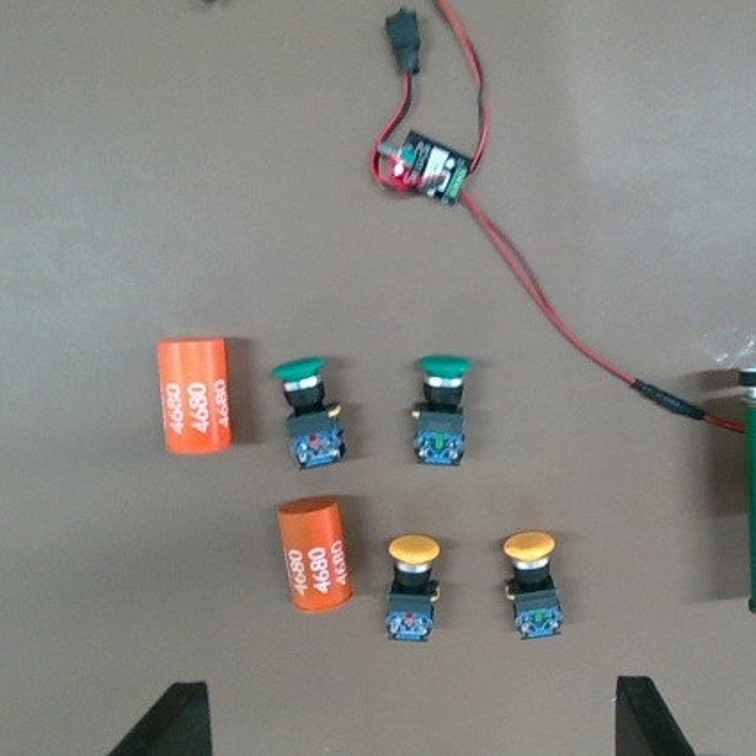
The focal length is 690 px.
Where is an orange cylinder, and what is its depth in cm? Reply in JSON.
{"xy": [193, 363], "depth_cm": 48.3}
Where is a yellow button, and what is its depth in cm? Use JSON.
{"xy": [413, 550], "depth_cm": 53.1}
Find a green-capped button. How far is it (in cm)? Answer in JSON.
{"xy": [442, 365], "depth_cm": 49.6}
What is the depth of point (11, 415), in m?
0.530
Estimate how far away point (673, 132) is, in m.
0.486
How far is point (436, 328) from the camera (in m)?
0.518
